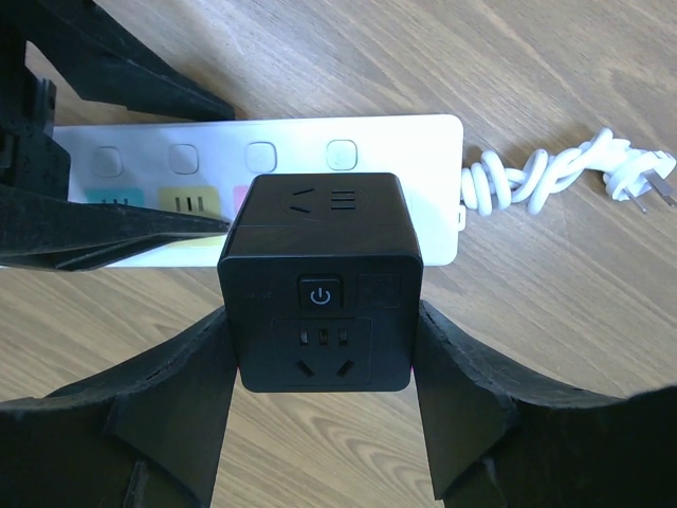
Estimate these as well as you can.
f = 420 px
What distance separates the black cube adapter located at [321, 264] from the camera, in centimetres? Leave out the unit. 11.7
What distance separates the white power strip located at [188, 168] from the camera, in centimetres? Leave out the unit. 22.1
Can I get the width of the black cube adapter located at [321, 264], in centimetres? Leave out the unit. 5.8
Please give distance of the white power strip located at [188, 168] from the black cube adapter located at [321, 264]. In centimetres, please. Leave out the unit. 13.7
